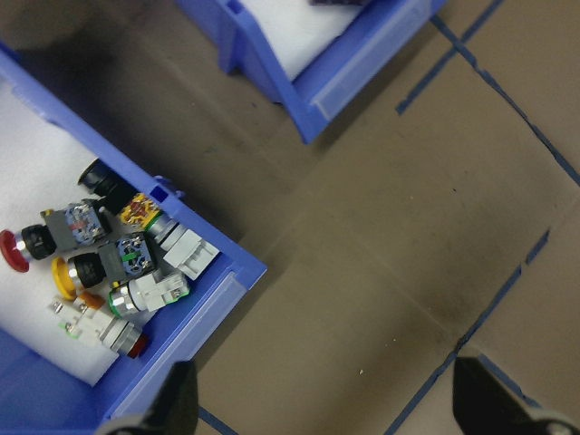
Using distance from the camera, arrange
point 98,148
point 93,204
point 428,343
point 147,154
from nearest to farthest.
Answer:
point 98,148
point 93,204
point 147,154
point 428,343

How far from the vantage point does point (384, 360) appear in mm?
466

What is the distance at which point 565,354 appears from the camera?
51.1 centimetres

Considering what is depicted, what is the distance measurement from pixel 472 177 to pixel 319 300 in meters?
0.222

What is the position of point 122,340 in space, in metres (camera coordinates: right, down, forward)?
(-0.146, 0.106, 0.359)

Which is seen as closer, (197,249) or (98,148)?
(98,148)

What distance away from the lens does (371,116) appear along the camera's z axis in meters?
0.446

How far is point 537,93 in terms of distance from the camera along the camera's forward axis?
19.04 inches

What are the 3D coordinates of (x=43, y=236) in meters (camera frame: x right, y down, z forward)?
(-0.206, 0.016, 0.344)

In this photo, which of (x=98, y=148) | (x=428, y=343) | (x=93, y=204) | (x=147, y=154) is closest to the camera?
(x=98, y=148)

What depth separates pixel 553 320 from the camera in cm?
50.5

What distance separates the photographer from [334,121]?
1.439 feet

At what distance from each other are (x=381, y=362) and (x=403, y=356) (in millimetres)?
26

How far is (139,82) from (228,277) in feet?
0.705

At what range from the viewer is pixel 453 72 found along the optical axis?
0.461m

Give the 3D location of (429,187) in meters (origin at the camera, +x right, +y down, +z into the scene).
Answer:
(0.150, -0.033, 0.464)

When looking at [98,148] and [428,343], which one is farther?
[428,343]

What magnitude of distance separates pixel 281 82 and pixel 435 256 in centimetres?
26.7

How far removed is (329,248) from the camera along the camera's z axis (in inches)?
17.58

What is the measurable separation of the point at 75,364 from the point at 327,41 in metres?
0.385

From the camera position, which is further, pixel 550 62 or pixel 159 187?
pixel 550 62

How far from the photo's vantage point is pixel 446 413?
1.589ft

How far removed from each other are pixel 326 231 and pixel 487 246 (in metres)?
0.192
